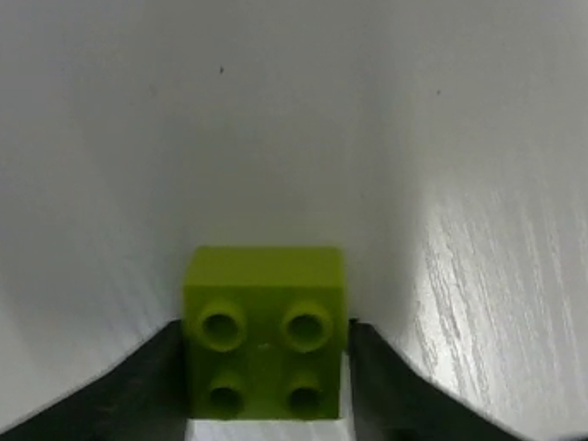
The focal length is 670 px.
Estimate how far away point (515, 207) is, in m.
0.141
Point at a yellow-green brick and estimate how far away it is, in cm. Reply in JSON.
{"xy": [264, 313], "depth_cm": 13.2}
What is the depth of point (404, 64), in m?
0.130
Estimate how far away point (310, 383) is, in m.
0.135
